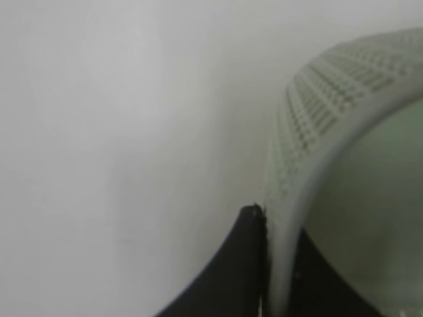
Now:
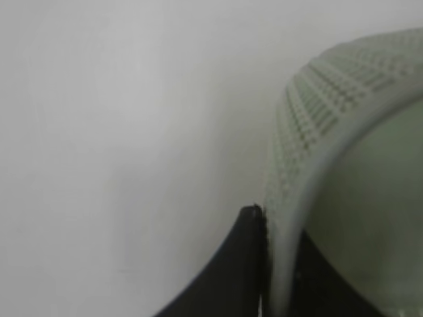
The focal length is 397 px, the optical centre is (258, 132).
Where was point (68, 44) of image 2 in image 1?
[62, 10]
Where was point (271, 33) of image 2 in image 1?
[274, 1]
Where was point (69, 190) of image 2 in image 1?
[66, 162]
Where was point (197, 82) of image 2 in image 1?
[197, 52]
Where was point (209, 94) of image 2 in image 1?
[209, 64]
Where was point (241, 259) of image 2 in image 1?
on the gripper
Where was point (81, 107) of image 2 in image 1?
[77, 76]
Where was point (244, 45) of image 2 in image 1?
[246, 14]
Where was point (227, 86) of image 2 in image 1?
[228, 57]
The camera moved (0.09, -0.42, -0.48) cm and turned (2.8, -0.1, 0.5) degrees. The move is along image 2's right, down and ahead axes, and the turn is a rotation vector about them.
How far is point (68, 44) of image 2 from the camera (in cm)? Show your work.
Match in image 1: (62, 10)
Lens distortion: small
Without the rotation = (62, 10) rotated by (-2.8, 0.1, -0.5) degrees = (65, 33)
Shift in y = 33 − 44 = -11 px
Pixels from centre = 33 − 132 = -99 px
Depth = (focal length × move down − pixels from centre × move ahead) ÷ shift = (397 × (-0.42) − (-99) × (-0.48)) ÷ (-11) = (-166.74 − 47.52) ÷ (-11) = -214.26 ÷ (-11) = 19.5 cm
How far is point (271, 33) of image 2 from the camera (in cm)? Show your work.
Match in image 1: (274, 1)
Lens distortion: small
Without the rotation = (274, 1) rotated by (-2.8, 0.1, -0.5) degrees = (273, 22)
Shift in y = 22 − 33 = -11 px
Pixels from centre = 22 − 132 = -110 px
Depth = (focal length × move down − pixels from centre × move ahead) ÷ shift = (397 × (-0.42) − (-110) × (-0.48)) ÷ (-11) = (-166.74 − 52.8) ÷ (-11) = -219.54 ÷ (-11) = 20.0 cm
